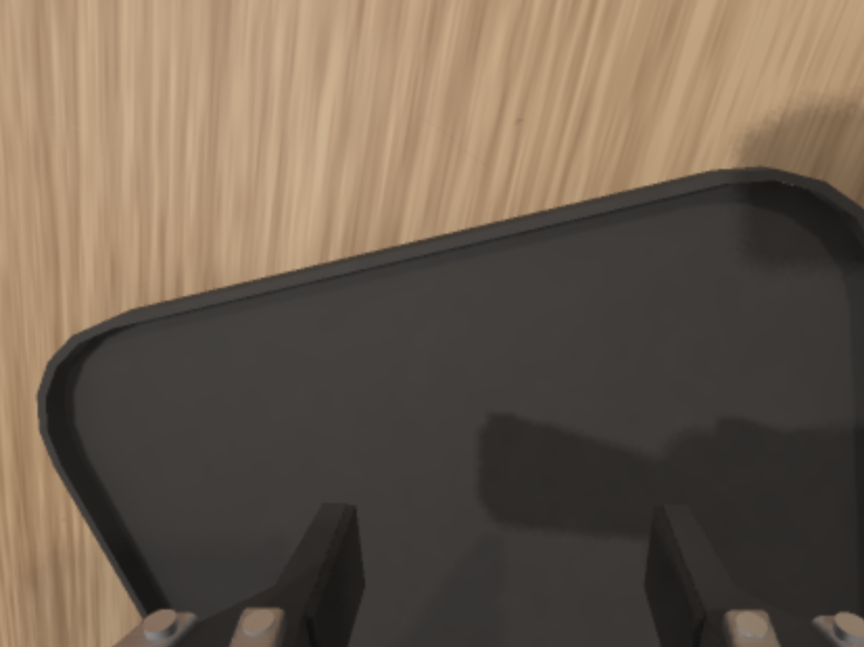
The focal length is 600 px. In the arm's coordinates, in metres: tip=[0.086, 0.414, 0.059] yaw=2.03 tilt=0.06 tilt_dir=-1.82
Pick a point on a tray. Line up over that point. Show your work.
Tray: at (510, 447)
Spot straight below the gripper: (513, 416)
Gap right in the picture ~ 0.000 m
Gap up in the picture ~ -0.012 m
Picture right, in the arm's axes = (cos(yaw), sin(yaw)) = (cos(2.03), sin(2.03)) = (-0.443, 0.896)
Picture up, in the arm's axes = (-sin(yaw), cos(yaw)) = (-0.896, -0.443)
Move = gap right * picture right + gap up * picture up = 0.000 * (-0.443, 0.896) + (-0.012) * (-0.896, -0.443) = (0.011, 0.005) m
New position = tip + move = (0.086, 0.414) + (0.011, 0.005) = (0.097, 0.419) m
Length of the move = sqrt(0.011**2 + 0.005**2) = 0.012 m
Lined up already (within 0.02 m)? 0.012 < 0.02, so yes
